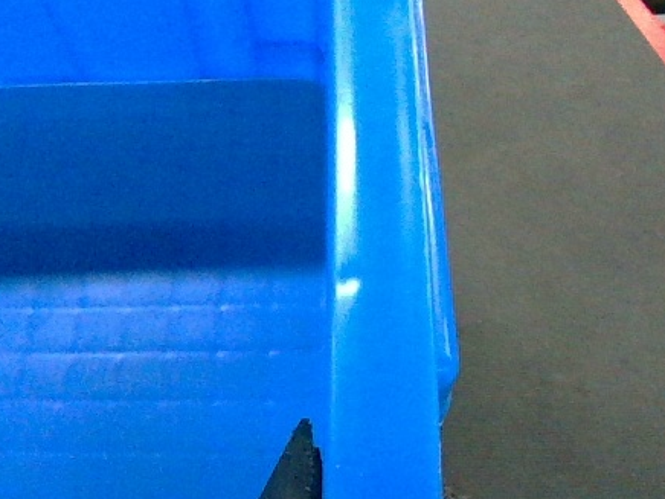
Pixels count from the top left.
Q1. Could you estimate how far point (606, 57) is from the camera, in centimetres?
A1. 73.5 centimetres

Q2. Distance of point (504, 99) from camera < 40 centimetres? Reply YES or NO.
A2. NO

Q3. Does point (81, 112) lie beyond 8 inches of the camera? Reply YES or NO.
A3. YES

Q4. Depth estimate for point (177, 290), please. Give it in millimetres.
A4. 268 millimetres

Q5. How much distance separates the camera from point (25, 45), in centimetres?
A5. 28.8 centimetres

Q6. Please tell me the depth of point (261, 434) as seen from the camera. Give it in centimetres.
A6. 23.2 centimetres

